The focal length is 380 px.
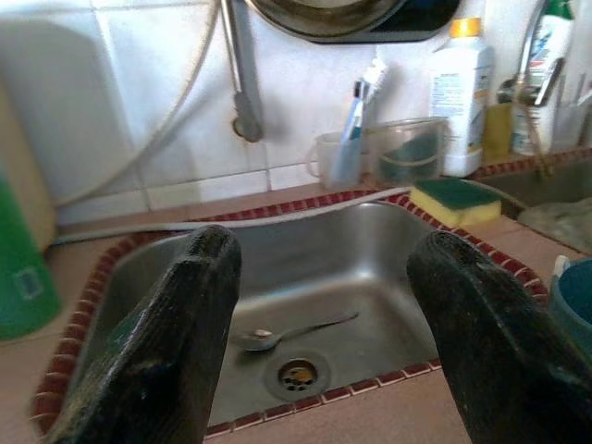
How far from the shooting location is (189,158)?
1.825 ft

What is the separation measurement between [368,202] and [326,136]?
0.125 m

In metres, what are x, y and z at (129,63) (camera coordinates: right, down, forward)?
(-0.224, -0.208, 0.490)

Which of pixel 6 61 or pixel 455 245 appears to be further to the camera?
pixel 6 61

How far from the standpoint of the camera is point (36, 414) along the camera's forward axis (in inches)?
9.70

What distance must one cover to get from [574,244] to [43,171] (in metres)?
0.786

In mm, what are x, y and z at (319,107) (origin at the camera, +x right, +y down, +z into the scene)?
(32, -177, 585)

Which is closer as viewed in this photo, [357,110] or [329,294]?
[357,110]

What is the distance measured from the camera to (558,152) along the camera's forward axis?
67.5cm

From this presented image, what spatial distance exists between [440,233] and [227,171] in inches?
20.04

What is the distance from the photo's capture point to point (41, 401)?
0.842 feet

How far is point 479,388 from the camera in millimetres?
71

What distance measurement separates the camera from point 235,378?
472mm

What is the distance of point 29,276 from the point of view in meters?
0.317

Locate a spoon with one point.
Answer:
(260, 341)

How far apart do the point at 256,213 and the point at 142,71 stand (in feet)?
0.801

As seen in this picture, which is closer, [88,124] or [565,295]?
[565,295]

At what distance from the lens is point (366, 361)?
1.569ft
